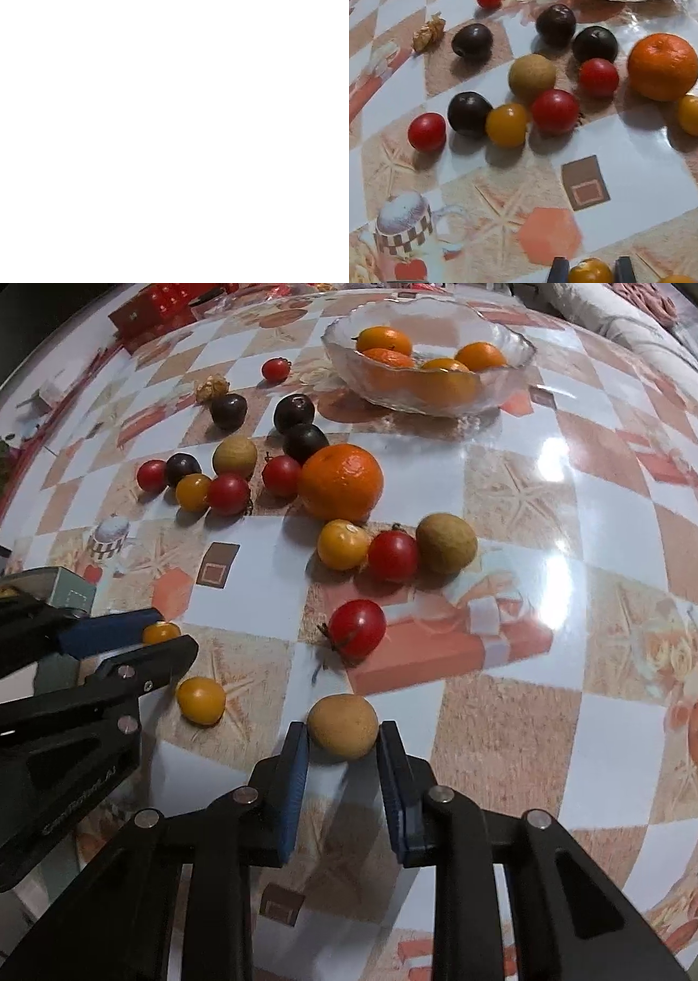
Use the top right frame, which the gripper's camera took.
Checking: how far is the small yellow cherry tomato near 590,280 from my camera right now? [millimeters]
100 mm
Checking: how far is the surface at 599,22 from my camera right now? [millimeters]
174 mm
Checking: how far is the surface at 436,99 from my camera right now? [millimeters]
182 mm
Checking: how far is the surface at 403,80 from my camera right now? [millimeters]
202 mm
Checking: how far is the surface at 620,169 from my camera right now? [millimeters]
131 mm
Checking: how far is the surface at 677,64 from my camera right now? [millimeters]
114 mm
